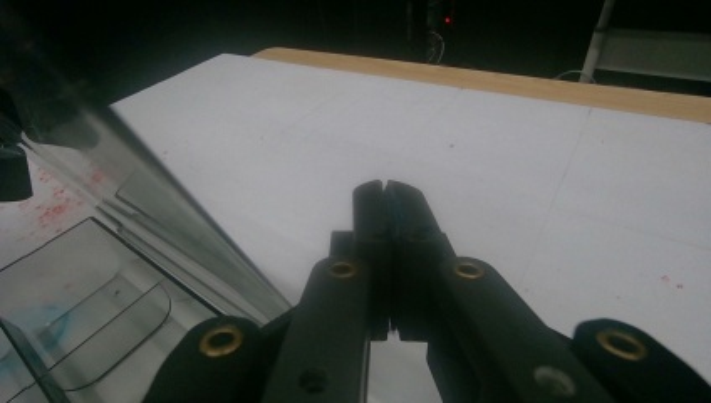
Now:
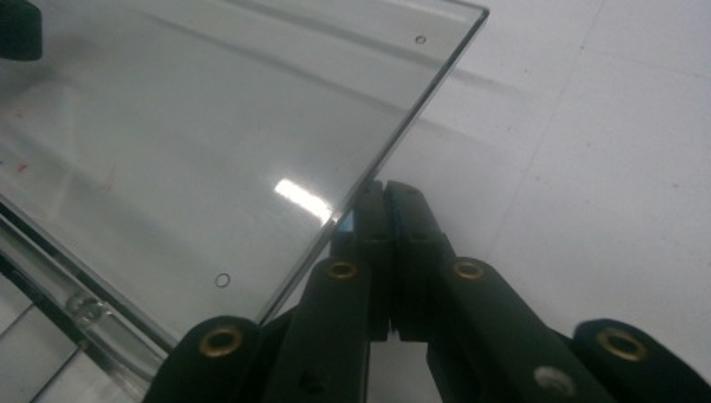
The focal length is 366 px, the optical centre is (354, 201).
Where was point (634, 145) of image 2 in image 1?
[590, 269]
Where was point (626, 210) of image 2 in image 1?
[587, 311]
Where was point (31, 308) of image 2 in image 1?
hidden
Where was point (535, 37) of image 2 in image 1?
[519, 197]
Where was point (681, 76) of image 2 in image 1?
[617, 226]
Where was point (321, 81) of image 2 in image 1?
hidden
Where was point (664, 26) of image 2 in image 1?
[604, 193]
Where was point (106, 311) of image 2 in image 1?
hidden
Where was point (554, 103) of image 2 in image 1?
[534, 240]
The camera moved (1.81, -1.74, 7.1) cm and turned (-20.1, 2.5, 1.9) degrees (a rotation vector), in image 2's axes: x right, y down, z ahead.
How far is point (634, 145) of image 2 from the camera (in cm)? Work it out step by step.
Match in image 1: (590, 269)
Lens distortion: small
With the camera's turn undone = (590, 269) rotated by (20.1, -2.5, -1.9) degrees = (568, 132)
Disparity in x = 568 - 634 = -66 px
Pixels from centre = 568 - 354 = 214 px
Depth = (focal length * move right - pixels from centre * move ahead) / disparity = (366 * 1.81 - 214 * 7.1) / (-66) = (662.46 - 1519.4) / (-66) = -856.94 / (-66) = 13.0 cm
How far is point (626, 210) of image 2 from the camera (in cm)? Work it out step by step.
Match in image 1: (587, 311)
Lens distortion: small
With the camera's turn undone = (587, 311) rotated by (20.1, -2.5, -1.9) degrees = (558, 171)
Disparity in x = 558 - 626 = -68 px
Pixels from centre = 558 - 354 = 204 px
Depth = (focal length * move right - pixels from centre * move ahead) / disparity = (366 * 1.81 - 204 * 7.1) / (-68) = (662.46 - 1448.4) / (-68) = -785.94 / (-68) = 11.6 cm
